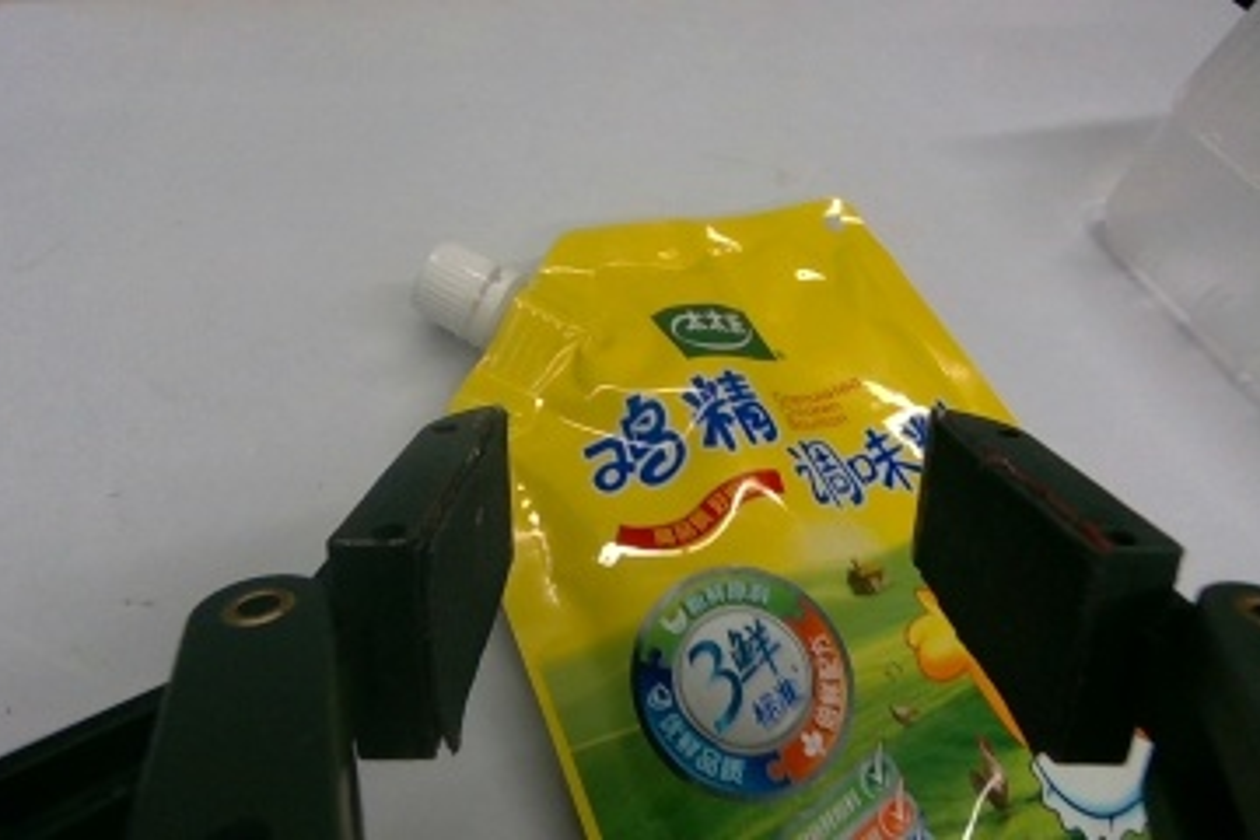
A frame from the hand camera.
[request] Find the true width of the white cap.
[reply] 0.9 inches.
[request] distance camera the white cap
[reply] 7.0 inches.
